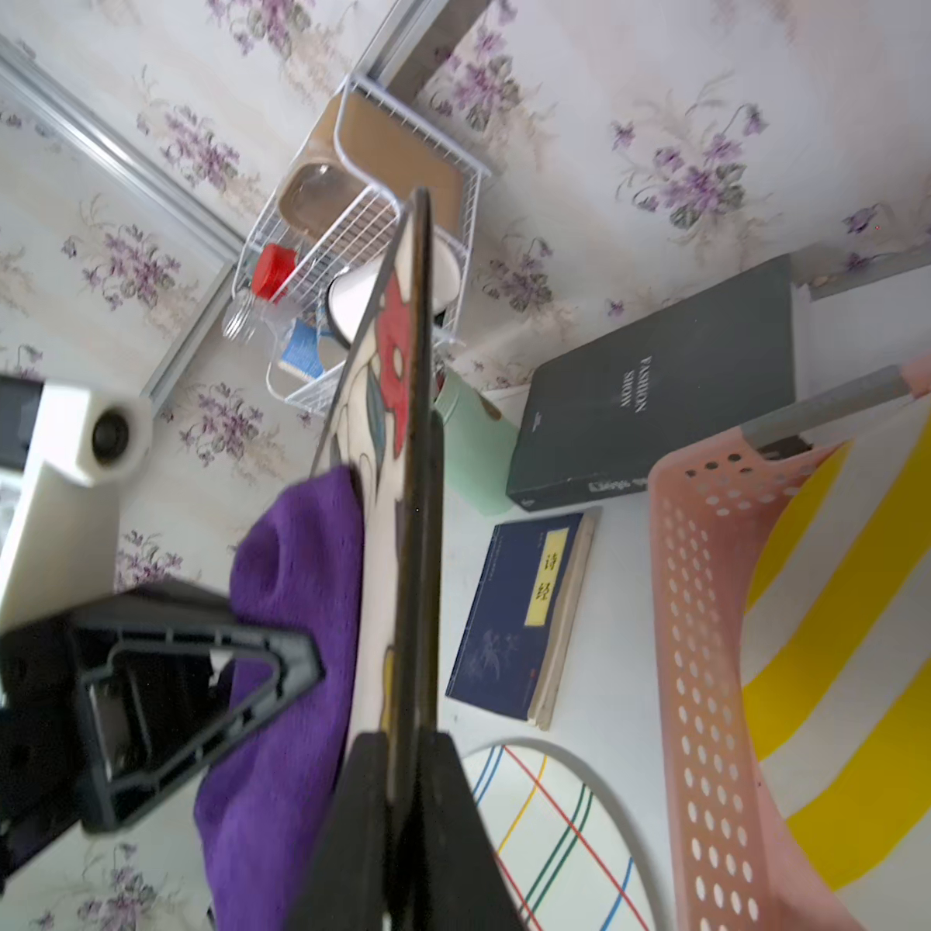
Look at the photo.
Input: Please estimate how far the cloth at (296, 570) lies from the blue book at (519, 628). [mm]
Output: 385 mm
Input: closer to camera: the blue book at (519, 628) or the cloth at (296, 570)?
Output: the cloth
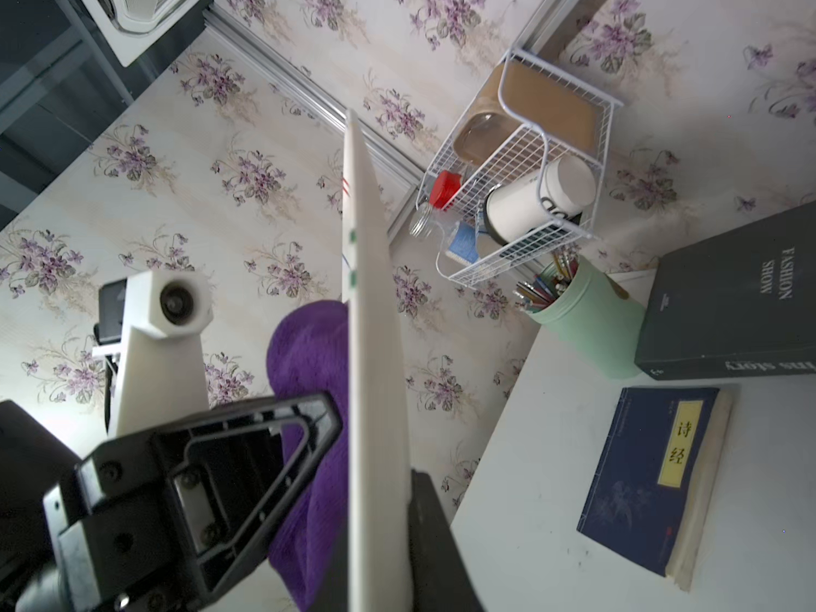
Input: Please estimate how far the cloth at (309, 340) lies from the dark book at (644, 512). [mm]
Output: 441 mm
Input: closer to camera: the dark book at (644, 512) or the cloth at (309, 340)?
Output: the cloth
